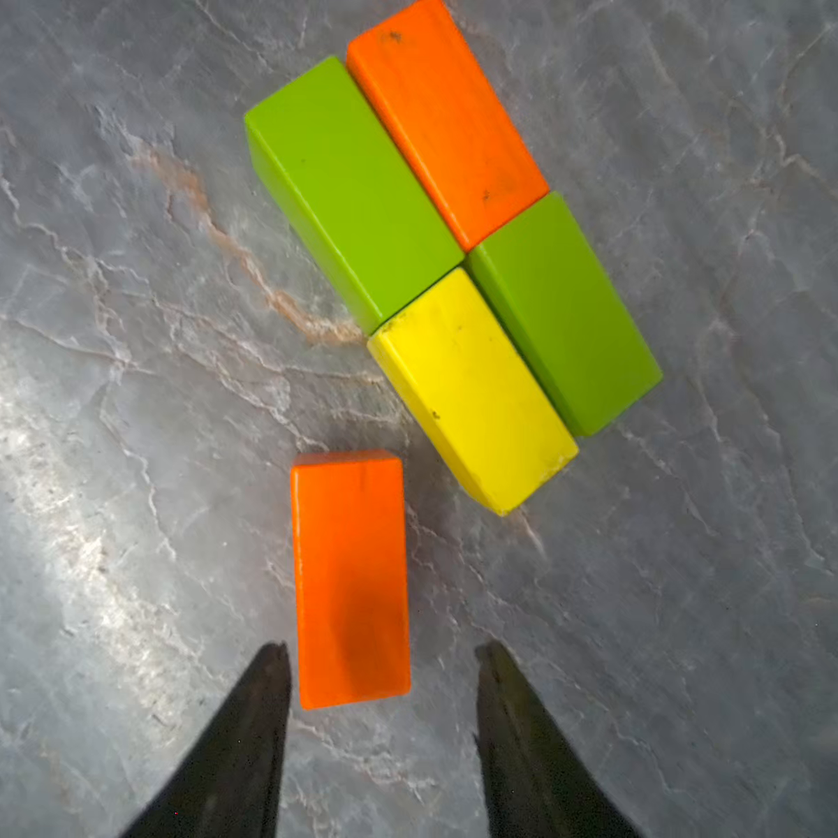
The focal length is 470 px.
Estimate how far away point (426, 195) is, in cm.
12.7
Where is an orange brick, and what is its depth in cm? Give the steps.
Location: (350, 580)
Endpoints: (294, 582), (407, 578)
Size in pixels = sqrt((407 - 294)^2 + (582 - 578)^2) = 113 px
Actual size: about 3.0 cm
Distance = focal length * actual size / size in pixels = 470 * 3.0 / 113 = 12.5 cm
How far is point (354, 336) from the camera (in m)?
0.153
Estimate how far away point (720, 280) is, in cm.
17.6
